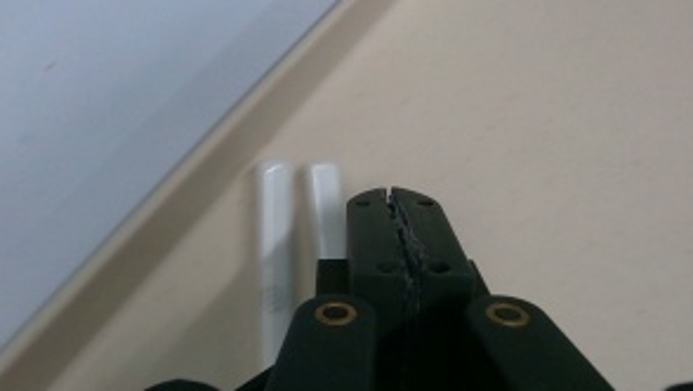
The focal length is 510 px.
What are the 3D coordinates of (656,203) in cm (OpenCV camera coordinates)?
(8.3, 0.2, 13.7)

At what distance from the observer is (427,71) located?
0.462 ft

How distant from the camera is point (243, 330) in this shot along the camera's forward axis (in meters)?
0.110

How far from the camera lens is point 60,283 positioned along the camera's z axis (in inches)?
4.34

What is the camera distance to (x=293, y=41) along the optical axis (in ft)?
0.462

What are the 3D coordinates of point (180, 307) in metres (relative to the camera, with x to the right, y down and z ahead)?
(-0.036, 0.024, 0.109)

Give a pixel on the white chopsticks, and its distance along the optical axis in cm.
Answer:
(276, 236), 11.8 cm

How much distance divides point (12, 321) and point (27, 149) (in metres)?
0.040

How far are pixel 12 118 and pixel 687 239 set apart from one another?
173 mm

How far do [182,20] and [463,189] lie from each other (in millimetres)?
88

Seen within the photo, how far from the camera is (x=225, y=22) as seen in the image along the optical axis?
0.463ft

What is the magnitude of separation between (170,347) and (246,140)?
0.160 feet

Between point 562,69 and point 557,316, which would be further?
point 562,69

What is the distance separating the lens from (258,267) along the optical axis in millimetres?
115

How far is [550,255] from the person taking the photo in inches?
4.99

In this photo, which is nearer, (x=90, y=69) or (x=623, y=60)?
(x=90, y=69)

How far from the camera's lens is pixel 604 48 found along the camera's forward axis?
0.154 meters
